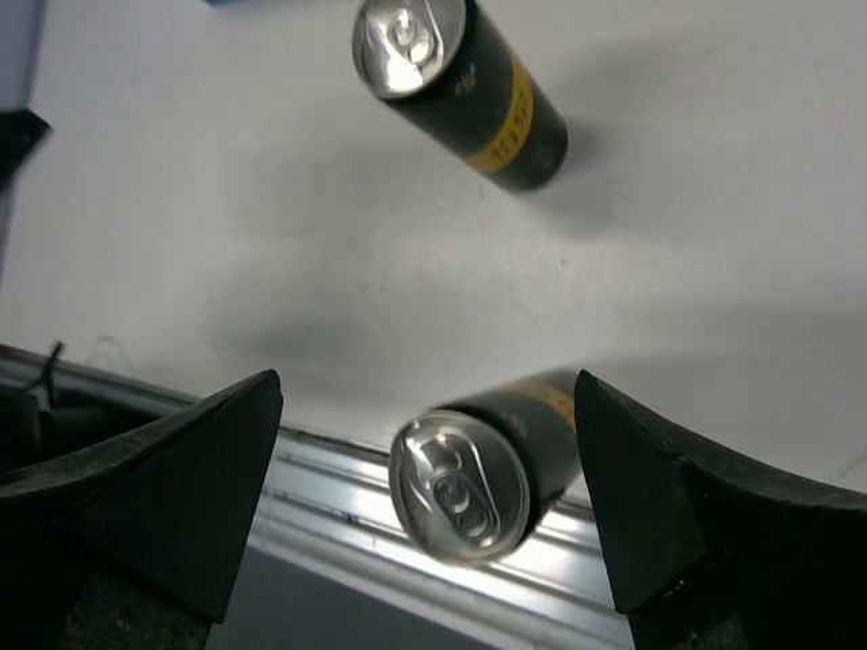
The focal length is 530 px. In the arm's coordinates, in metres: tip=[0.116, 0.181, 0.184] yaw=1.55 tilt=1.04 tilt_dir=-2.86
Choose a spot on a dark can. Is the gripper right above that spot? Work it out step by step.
Dark can: pixel (435, 60)
Spot straight below the gripper: (522, 383)
Gap right in the image ~ -0.021 m
Gap up in the image ~ 0.127 m
Image right, in the arm's axes = (cos(yaw), sin(yaw)) = (cos(1.55), sin(1.55)) = (0.021, 1.000)
Image up, in the arm's axes = (-sin(yaw), cos(yaw)) = (-1.000, 0.021)
Move = gap right * image right + gap up * image up = -0.021 * (0.021, 1.000) + 0.127 * (-1.000, 0.021) = (-0.127, -0.018) m
Target = tip + move = (0.116, 0.181) + (-0.127, -0.018) = (-0.011, 0.163) m
Distance to move = sqrt((-0.127)**2 + (-0.018)**2) = 0.128 m
Lined up (within 0.02 m)? 0.128 >= 0.02, so no
